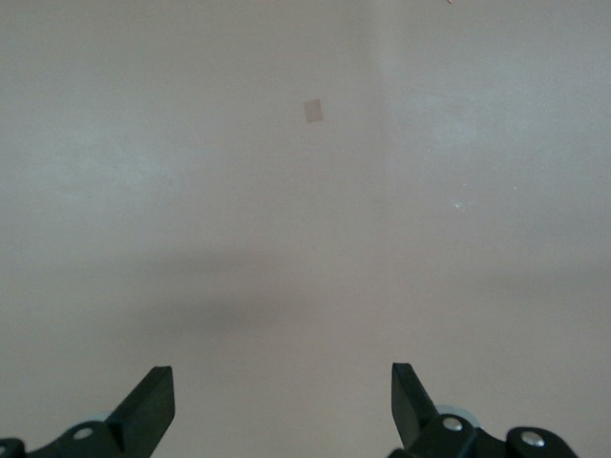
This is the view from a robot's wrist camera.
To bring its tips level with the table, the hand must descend 39.0 cm.
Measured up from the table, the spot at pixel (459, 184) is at 0.0 cm.
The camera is 54.2 cm above the table.
